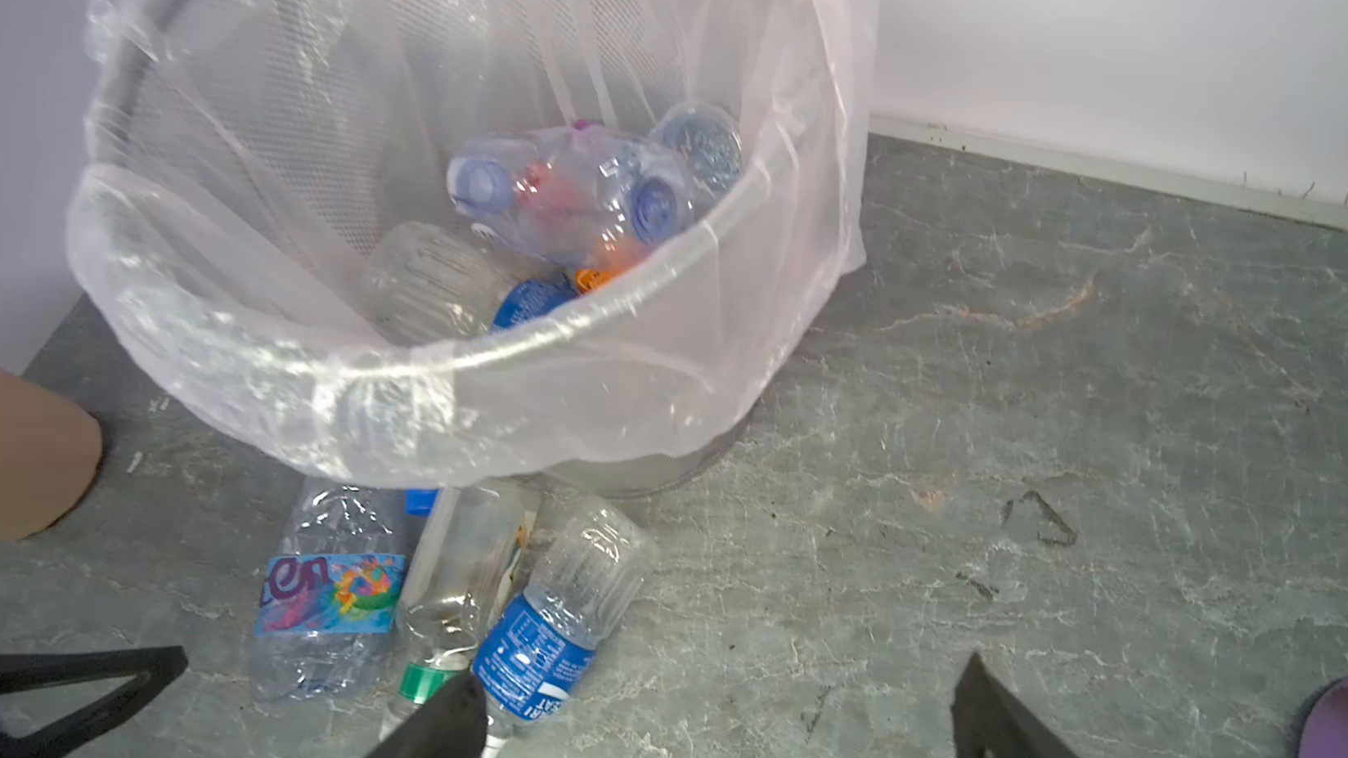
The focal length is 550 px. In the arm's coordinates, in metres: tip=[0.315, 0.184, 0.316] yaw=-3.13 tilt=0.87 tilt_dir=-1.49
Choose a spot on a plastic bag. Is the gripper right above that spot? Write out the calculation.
Plastic bag: at (400, 377)
Where the gripper would land: (752, 658)
Gap right in the picture ≈ -0.085 m
Gap up in the picture ≈ 0.070 m
Picture right, in the arm's axes = (cos(yaw), sin(yaw)) = (cos(-3.13), sin(-3.13)) = (-1.000, -0.012)
Picture up, in the arm's axes = (-sin(yaw), cos(yaw)) = (0.012, -1.000)
Move = gap right · picture right + gap up · picture up = -0.085 · (-1.000, -0.012) + 0.070 · (0.012, -1.000) = (0.086, -0.069) m
New position = tip + move = (0.315, 0.184) + (0.086, -0.069) = (0.401, 0.115) m
Distance to move = √(0.086² + (-0.069)²) = 0.110 m
Lined up (within 0.02 m)? 0.110 ≥ 0.02, so no
